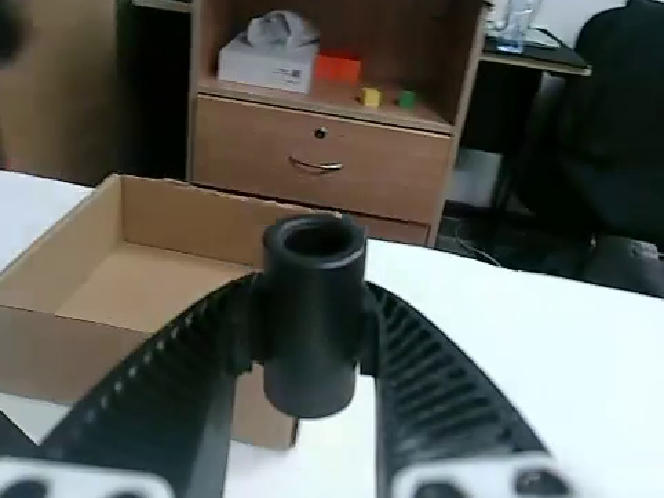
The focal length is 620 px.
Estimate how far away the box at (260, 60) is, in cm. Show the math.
True size ~ 20.7 cm
Endpoints: (219, 55), (312, 68)
Size in the image = sqrt((312 - 219)**2 + (68 - 55)**2) = 94 px
Distance from the camera = focal length * true size / size in the image = 620 * 20.7 / 94 = 136.5 cm
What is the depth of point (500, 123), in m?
1.759
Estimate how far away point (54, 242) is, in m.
0.349
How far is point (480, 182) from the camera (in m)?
2.024
